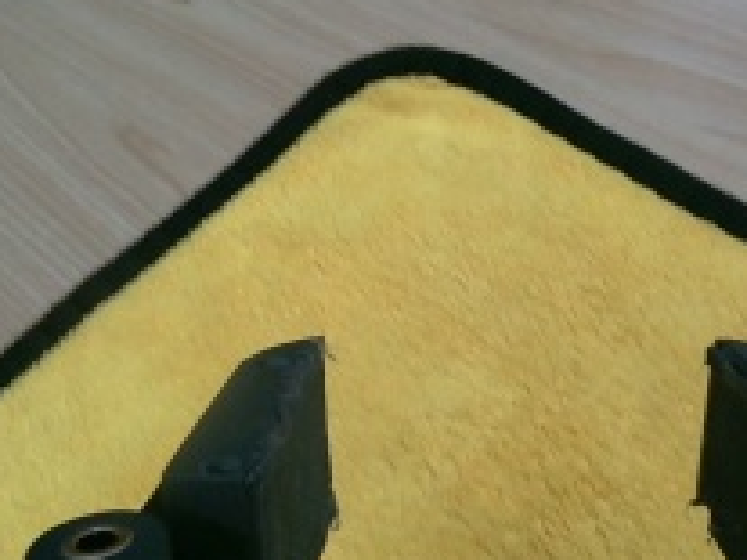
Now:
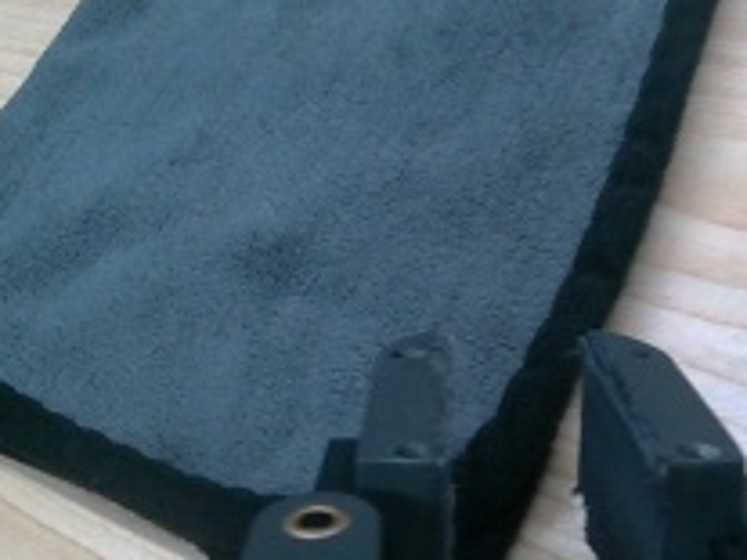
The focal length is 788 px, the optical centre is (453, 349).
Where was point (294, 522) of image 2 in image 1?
on the gripper
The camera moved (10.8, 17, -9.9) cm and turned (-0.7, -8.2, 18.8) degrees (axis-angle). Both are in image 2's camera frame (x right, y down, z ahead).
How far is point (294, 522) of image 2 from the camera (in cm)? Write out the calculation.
Match in image 1: it moves with the camera, so can't triangulate
Depth ≈ 7.0 cm
